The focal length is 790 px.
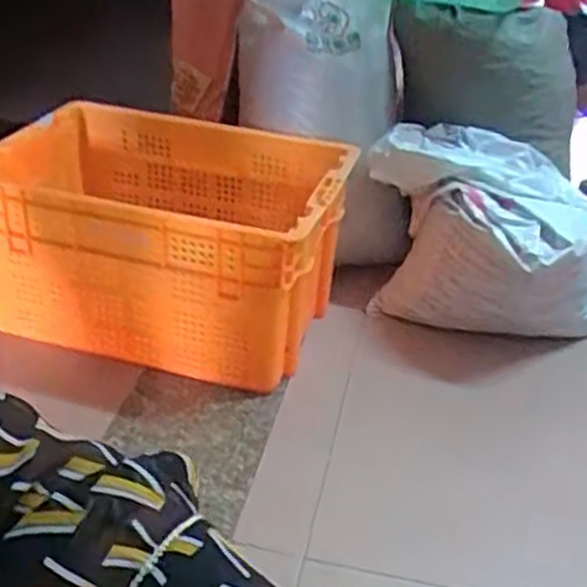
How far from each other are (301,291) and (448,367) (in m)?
0.395

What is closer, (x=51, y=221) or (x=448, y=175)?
(x=51, y=221)

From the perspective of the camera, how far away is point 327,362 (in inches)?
65.03

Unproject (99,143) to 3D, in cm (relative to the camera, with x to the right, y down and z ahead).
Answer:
(-38.7, -30.0, 158.4)

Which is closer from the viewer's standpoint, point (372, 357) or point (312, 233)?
point (312, 233)

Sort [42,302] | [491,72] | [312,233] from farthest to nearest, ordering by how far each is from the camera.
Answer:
[491,72] → [42,302] → [312,233]

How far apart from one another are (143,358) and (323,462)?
0.554 meters

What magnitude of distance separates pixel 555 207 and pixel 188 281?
680 millimetres

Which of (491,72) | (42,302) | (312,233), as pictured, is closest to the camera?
(312,233)

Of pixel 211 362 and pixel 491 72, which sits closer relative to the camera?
pixel 211 362

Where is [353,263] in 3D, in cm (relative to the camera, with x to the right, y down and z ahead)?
(12.5, -6.3, 164.2)

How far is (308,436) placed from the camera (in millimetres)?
1721

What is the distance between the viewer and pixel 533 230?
4.381ft

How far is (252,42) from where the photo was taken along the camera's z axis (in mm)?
1443

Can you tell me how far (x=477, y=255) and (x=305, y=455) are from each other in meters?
0.606

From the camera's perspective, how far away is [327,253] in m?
1.425

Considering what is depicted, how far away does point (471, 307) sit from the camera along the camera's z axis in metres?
1.463

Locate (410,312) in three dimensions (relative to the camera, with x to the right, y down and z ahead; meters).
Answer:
(0.228, 0.037, 1.535)

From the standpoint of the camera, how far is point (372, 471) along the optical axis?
1.705 m

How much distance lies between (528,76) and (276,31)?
510mm

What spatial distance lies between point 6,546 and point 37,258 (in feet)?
3.532

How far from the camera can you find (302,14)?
135.6 centimetres

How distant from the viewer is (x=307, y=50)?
138.8cm
